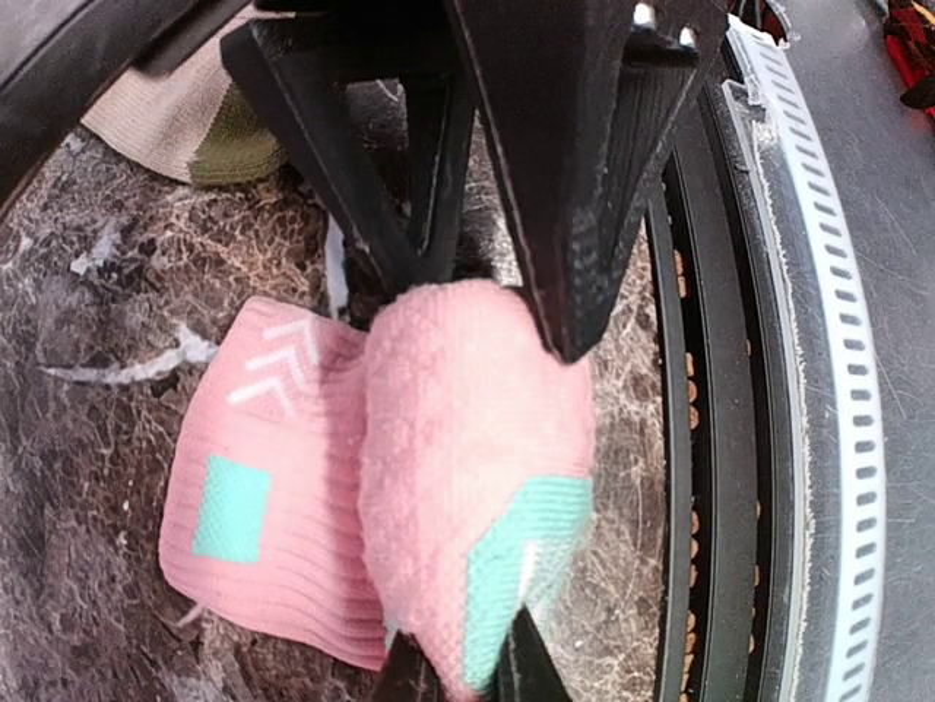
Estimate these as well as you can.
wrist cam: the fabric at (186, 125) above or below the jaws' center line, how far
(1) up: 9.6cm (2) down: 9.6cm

(1)

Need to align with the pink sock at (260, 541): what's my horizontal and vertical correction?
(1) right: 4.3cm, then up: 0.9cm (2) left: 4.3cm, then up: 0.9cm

(2)

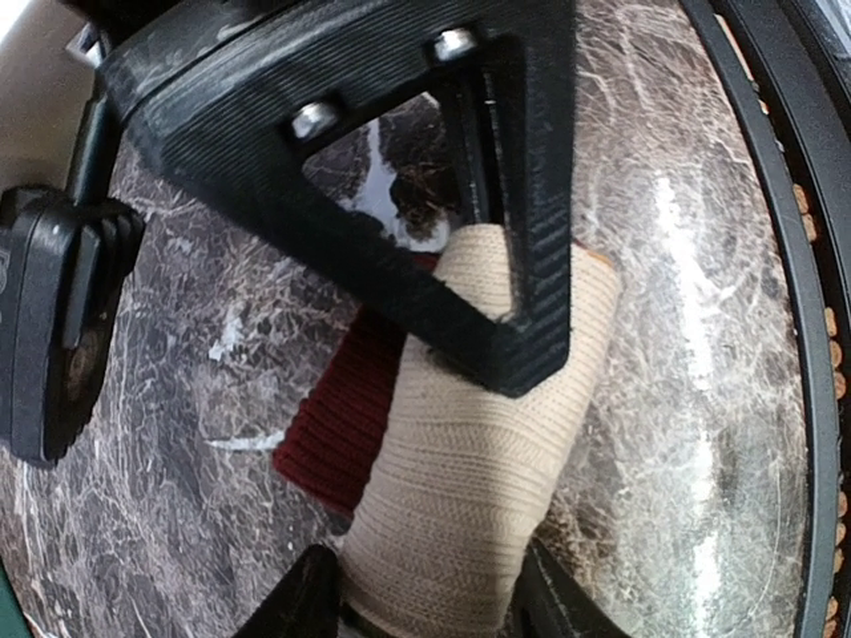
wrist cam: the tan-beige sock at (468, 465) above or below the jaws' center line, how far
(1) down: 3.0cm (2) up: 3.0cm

(2)

